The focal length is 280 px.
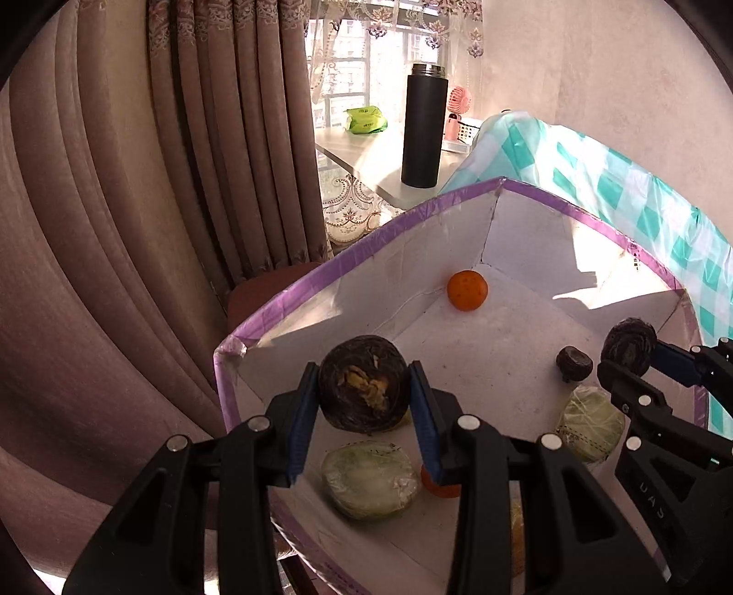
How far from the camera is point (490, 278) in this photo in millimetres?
307

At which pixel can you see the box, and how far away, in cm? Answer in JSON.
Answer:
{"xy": [293, 293], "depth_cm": 14.1}

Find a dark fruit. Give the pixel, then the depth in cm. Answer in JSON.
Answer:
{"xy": [364, 382], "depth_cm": 10.0}

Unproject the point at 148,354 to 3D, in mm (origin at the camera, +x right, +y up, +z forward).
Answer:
(-220, -55, 220)

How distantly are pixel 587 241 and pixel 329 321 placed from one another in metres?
0.262

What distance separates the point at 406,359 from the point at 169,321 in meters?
0.341

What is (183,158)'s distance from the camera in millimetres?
478

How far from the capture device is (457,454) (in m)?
0.068

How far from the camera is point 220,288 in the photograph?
74.9cm

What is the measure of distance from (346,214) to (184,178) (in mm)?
762

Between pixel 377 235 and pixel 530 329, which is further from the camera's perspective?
pixel 530 329

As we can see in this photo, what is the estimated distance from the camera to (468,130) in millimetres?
687

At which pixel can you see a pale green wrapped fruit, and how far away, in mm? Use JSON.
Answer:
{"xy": [369, 481], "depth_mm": 142}

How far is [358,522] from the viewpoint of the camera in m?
0.136

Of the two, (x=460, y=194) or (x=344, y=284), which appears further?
(x=460, y=194)

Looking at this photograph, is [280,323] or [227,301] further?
[227,301]

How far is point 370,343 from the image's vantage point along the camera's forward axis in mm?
116

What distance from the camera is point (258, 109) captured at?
477 millimetres

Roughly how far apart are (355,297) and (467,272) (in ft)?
0.443

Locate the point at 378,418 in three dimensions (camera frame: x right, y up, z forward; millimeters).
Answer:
(5, -44, 99)
